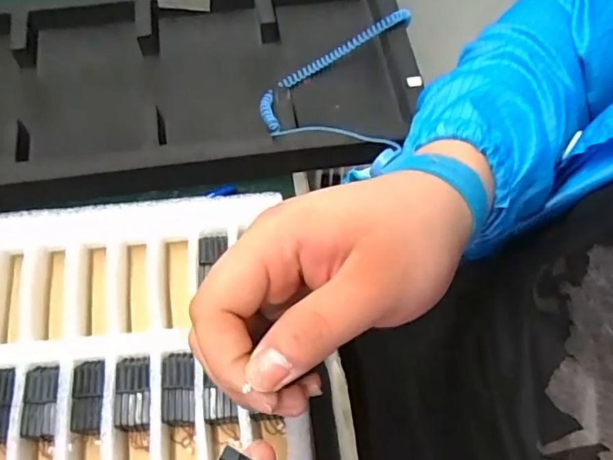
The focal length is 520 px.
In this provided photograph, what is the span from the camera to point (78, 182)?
0.43 metres

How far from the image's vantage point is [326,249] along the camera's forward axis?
7.91 inches

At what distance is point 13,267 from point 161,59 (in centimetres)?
25.8

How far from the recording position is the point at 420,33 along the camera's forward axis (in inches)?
80.59

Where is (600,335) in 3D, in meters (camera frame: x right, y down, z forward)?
(0.146, 0.053, 0.252)

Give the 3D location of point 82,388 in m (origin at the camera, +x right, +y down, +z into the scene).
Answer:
(-0.124, 0.089, 0.279)

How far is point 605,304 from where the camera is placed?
251 millimetres

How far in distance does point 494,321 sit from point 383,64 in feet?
0.94

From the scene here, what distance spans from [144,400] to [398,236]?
0.562 feet

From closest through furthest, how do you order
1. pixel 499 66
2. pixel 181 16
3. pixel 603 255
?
pixel 603 255, pixel 499 66, pixel 181 16

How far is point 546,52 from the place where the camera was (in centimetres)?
32.4

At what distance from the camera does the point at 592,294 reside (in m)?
0.26

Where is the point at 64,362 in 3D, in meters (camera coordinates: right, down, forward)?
(-0.138, 0.077, 0.290)

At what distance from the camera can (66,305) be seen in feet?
1.09

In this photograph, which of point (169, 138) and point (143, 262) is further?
point (169, 138)

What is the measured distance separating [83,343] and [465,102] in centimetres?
24.4

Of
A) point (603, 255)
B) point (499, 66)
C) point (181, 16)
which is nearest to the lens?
point (603, 255)

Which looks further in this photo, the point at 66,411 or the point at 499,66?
the point at 499,66

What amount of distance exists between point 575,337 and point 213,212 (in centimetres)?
22.2

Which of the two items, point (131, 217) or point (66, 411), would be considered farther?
point (131, 217)

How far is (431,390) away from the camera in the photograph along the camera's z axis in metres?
0.34

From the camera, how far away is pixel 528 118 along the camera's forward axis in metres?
0.27

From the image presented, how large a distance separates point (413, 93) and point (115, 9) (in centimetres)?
29.6
